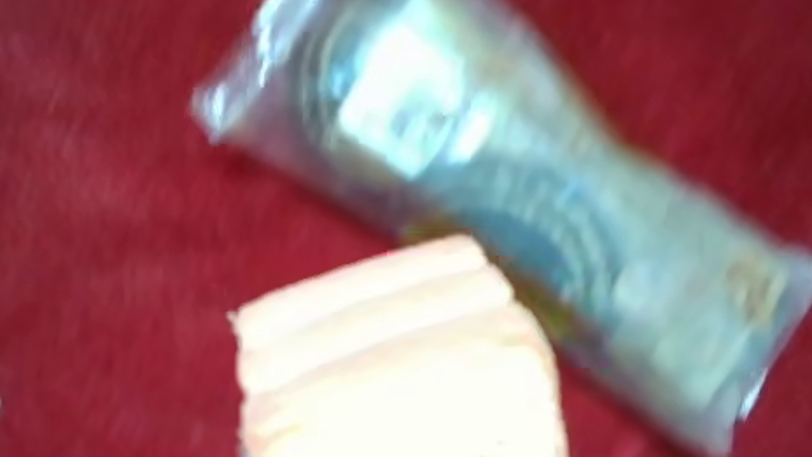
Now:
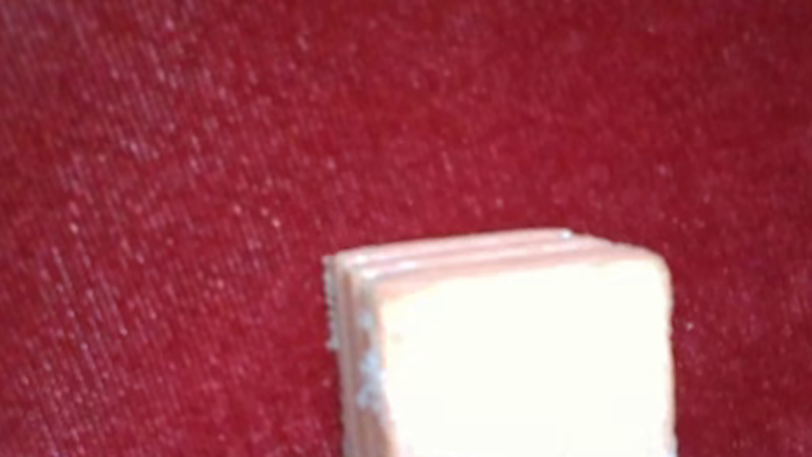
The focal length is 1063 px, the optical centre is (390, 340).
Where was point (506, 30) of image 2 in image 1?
out of view
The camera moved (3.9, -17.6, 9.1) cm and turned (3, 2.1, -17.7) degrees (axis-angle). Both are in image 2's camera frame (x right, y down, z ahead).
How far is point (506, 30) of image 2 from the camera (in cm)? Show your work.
Match in image 1: out of view, so can't triangulate
Depth: about 11.9 cm
